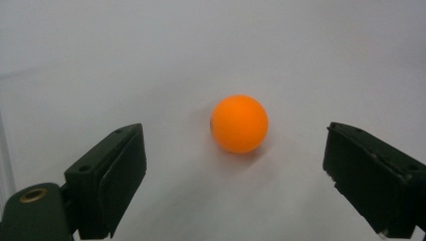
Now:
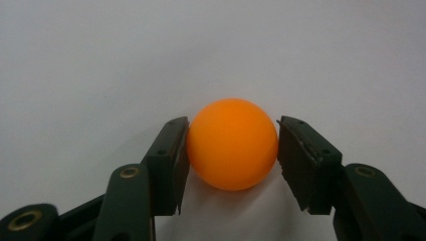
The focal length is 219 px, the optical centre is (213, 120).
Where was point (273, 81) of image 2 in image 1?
[269, 92]
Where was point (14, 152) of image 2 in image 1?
[91, 124]
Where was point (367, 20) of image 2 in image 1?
[337, 56]
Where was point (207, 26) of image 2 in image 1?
[223, 52]
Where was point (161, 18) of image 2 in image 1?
[190, 44]
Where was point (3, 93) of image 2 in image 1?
[81, 86]
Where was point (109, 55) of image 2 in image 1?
[153, 66]
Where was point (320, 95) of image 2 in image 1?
[301, 104]
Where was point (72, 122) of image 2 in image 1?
[129, 108]
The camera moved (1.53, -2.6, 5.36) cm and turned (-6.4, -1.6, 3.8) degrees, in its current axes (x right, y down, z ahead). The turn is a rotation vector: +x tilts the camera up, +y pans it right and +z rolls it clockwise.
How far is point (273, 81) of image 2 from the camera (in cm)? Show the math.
In image 1: (269, 92)
Lens distortion: small
With the camera's turn undone = (269, 92) rotated by (6.4, 1.6, -3.8) degrees = (274, 62)
Parallax in y = 62 - 81 = -19 px
Pixels from centre = 62 - 120 = -58 px
Depth = (focal length * move down - pixels from centre * move ahead) / parallax = (219 * (-2.6) - (-58) * 5.36) / (-19) = (-569.4 - (-310.88)) / (-19) = -258.52 / (-19) = 13.6 cm
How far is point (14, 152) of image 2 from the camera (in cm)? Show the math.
In image 1: (91, 124)
Lens distortion: small
With the camera's turn undone = (91, 124) rotated by (6.4, 1.6, -3.8) degrees = (98, 107)
Parallax in x = 98 - 14 = 84 px
Pixels from centre = 98 - 213 = -115 px
Depth = (focal length * move right - pixels from centre * move ahead) / parallax = (219 * 1.53 - (-115) * 5.36) / 84 = (335.07 - (-616.4)) / 84 = 951.47 / 84 = 11.3 cm
